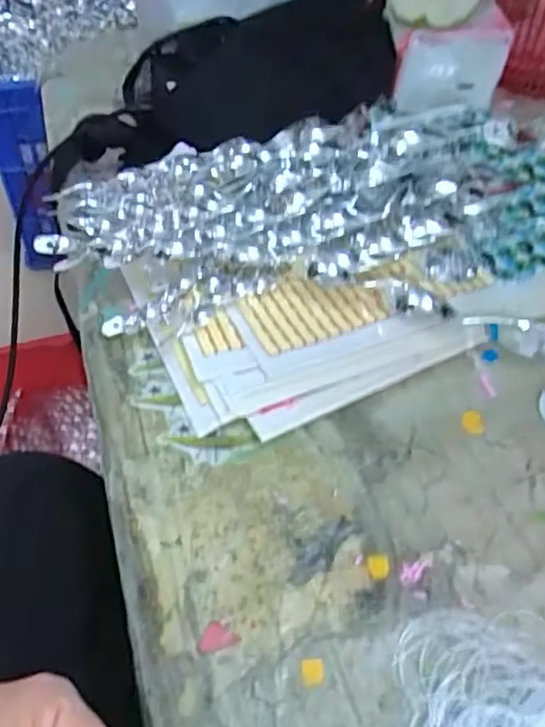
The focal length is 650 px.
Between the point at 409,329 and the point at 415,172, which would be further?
the point at 415,172

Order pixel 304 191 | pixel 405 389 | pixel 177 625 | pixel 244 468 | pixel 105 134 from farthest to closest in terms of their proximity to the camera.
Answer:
pixel 105 134 > pixel 304 191 > pixel 405 389 > pixel 244 468 > pixel 177 625

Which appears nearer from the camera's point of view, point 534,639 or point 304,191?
point 534,639

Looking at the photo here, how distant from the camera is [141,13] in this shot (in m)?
0.852

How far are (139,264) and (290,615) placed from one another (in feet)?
0.779

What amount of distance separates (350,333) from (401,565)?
0.484 feet

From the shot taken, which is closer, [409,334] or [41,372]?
[409,334]

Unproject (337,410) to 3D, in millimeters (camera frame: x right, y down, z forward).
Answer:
(39, 28, 400)

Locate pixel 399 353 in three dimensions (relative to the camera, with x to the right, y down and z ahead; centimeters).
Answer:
(8.0, -0.7, 42.2)

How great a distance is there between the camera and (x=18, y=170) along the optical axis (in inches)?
46.71

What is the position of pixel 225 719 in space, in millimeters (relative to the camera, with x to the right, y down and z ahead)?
(-21, 157, 296)

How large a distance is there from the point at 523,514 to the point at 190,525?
18.2 centimetres

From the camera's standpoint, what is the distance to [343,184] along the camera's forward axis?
0.466m

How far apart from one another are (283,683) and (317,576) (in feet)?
0.175

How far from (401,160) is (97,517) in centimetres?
33.5

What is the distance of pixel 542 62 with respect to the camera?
632mm

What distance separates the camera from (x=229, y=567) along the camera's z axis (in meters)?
0.339

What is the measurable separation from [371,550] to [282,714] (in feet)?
0.302

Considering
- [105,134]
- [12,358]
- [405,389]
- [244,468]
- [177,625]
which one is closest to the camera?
[177,625]

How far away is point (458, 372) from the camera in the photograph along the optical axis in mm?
427

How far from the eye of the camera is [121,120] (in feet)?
1.782

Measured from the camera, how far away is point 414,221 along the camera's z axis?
1.491ft

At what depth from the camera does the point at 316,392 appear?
401 mm
